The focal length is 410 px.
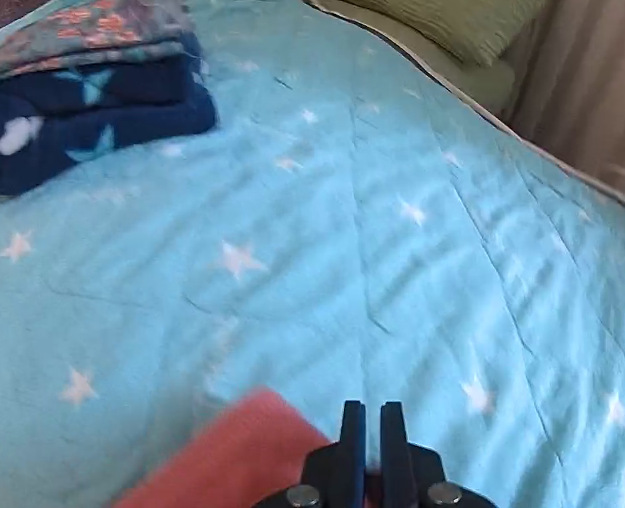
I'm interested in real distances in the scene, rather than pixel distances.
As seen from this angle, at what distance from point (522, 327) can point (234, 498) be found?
168 millimetres

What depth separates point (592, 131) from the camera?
2.554ft

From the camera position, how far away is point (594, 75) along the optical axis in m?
0.70

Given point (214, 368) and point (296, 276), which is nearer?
point (214, 368)

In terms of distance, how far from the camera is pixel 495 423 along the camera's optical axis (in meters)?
0.15

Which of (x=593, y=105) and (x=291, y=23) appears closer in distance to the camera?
(x=291, y=23)

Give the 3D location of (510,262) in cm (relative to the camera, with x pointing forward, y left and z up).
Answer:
(24.0, -12.6, -0.3)

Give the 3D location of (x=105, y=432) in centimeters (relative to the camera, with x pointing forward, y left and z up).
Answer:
(14.4, 9.0, -7.0)

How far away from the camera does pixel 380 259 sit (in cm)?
21.5

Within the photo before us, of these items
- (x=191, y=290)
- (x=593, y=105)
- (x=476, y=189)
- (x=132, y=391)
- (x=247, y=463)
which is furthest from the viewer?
(x=593, y=105)

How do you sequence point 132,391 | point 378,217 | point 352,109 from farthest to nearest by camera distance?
point 352,109 → point 378,217 → point 132,391

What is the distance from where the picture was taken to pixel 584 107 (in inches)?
30.22

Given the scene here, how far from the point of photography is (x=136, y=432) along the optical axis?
0.14 meters

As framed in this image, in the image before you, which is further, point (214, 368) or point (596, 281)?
point (596, 281)

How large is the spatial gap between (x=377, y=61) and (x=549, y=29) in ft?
1.89

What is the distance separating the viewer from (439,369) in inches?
6.61

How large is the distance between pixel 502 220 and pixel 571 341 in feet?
0.37

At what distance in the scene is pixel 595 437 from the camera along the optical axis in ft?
0.48

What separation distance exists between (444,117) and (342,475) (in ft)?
1.34

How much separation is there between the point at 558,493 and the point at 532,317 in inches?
4.06

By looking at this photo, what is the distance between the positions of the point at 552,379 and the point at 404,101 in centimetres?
33.4

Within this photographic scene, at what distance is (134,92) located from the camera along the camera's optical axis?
243mm

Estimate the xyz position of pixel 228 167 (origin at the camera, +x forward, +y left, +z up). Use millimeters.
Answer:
(261, 55, 58)
